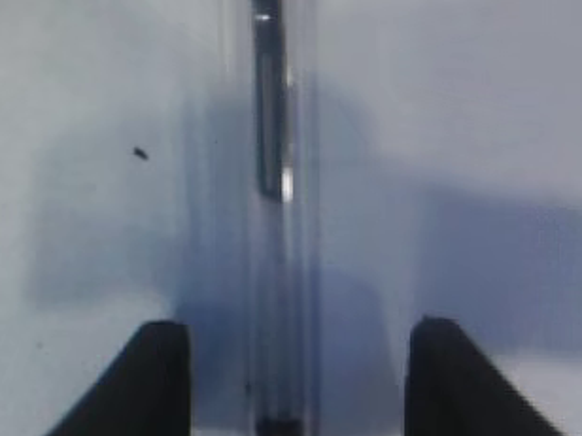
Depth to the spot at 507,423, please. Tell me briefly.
9.3 cm, roughly.
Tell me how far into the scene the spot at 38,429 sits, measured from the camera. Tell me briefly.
It's roughly 13.2 cm from the lens.
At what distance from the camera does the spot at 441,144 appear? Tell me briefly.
It's 12.4 cm away.
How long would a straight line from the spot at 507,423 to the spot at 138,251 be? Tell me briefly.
My estimate is 5.6 cm.
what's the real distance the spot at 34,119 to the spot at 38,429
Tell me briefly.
Somewhere around 4.3 cm.
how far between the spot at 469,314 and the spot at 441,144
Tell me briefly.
It's about 2.4 cm.
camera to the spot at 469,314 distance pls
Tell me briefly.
Estimated at 12.9 cm.
